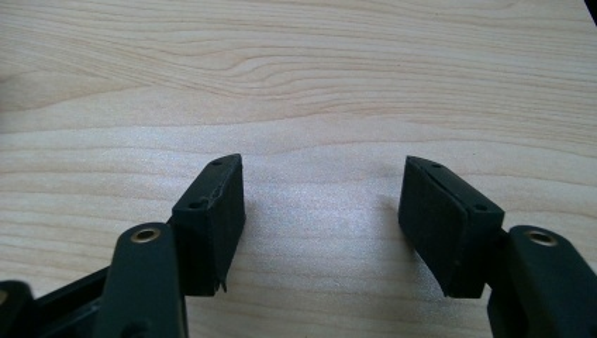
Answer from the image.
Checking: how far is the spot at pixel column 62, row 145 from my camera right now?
About 121 millimeters from the camera.

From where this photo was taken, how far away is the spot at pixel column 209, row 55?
Somewhere near 147 millimeters.

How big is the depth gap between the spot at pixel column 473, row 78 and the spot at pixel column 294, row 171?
That's about 25 millimeters.

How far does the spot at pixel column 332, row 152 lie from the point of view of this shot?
It's roughly 121 millimeters from the lens.

